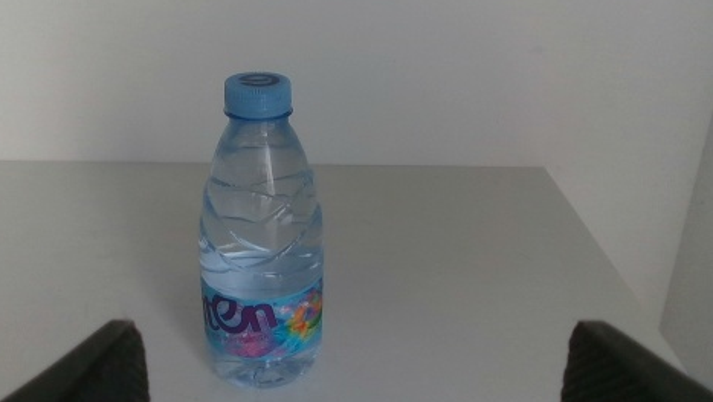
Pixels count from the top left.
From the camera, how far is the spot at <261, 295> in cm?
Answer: 34.2cm
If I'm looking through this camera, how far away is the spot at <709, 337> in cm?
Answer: 67.3cm
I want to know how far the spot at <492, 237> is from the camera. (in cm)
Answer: 54.7cm
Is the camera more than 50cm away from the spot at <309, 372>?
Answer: Nope
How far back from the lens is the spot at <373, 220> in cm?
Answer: 56.1cm
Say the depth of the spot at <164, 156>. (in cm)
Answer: 65.4cm
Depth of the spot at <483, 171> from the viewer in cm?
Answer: 66.3cm
